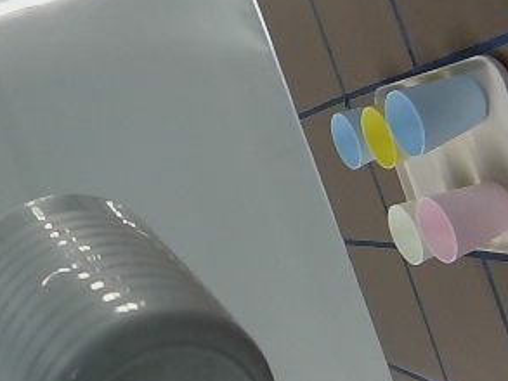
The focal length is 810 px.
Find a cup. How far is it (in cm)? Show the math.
Position in the image: (463, 220)
Edges: (454, 190), (481, 246)
Apparent span = √((481 - 454)² + (246 - 190)²) = 62 px
Physical span ≈ 6.6 cm
Distance from the camera = focal length × physical span / apparent span = 810 × 6.6 / 62 = 86.2 cm
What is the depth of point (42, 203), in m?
0.326
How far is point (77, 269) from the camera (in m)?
0.277
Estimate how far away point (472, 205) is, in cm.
86.0
